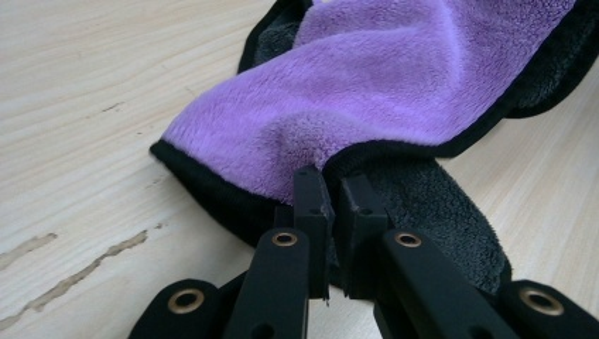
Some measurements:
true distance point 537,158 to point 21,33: 0.363 metres
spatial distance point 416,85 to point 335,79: 0.038 metres
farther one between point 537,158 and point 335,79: point 537,158
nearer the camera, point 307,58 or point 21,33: point 307,58
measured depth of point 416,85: 0.145 metres
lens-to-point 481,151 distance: 0.213 metres
